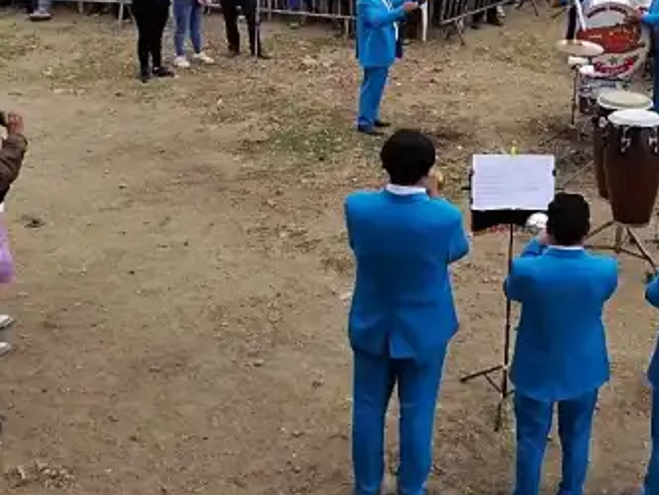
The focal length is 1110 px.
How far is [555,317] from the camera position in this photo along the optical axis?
537cm

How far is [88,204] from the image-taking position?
33.4 feet

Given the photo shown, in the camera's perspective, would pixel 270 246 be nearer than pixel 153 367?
No

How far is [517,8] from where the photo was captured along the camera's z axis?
16769 millimetres

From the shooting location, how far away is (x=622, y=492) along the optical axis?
6.27m

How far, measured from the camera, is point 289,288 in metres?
8.66

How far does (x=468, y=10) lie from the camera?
50.3 feet

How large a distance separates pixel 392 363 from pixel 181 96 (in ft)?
25.4

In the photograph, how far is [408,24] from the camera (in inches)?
594

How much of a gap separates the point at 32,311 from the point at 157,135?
369 cm

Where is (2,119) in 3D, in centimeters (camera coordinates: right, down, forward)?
(-170, -69, 628)

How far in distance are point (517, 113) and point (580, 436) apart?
281 inches

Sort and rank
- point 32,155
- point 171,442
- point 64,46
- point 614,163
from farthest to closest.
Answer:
1. point 64,46
2. point 32,155
3. point 614,163
4. point 171,442

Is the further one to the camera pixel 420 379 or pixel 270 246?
pixel 270 246

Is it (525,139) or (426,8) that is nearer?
(525,139)

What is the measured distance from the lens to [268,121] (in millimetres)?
12102

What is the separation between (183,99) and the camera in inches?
502

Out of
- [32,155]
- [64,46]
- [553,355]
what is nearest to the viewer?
[553,355]

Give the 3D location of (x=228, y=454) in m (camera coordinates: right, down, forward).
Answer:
(-0.55, 1.18, 6.78)

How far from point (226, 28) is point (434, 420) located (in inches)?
361

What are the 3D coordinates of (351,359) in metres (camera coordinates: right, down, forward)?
(0.16, 0.75, 7.70)

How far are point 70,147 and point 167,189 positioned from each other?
1.49 m

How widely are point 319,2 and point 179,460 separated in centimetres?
993
